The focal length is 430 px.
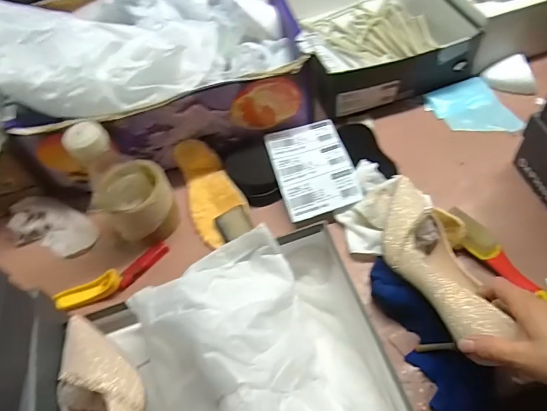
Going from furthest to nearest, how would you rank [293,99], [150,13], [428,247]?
[150,13], [293,99], [428,247]

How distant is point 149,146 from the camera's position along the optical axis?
62.5 cm

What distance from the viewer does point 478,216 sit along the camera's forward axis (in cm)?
59.2

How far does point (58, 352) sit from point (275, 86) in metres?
0.405

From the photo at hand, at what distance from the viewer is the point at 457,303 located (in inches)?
16.39

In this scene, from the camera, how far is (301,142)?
63.0cm

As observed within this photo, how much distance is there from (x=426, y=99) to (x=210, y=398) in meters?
0.548

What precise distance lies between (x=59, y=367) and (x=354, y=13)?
77.5 centimetres

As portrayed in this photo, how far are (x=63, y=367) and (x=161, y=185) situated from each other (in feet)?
0.778

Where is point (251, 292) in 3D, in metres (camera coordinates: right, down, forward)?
(-0.022, 0.090, 0.446)

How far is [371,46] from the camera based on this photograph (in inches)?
29.86

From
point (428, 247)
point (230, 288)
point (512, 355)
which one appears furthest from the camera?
point (428, 247)

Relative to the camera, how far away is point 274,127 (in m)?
0.651

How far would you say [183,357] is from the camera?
0.421 meters

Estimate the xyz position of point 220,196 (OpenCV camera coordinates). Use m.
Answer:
(-0.075, -0.012, 0.615)

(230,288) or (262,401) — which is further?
(230,288)

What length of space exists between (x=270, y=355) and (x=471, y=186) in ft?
1.286

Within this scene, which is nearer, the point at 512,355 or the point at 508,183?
the point at 512,355

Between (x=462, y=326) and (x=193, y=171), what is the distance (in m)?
0.428

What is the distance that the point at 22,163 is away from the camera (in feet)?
1.973

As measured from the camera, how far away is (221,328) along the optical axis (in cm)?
40.4

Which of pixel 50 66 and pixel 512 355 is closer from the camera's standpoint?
pixel 512 355

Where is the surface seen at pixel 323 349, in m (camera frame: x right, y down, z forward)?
(0.058, 0.164, 0.484)
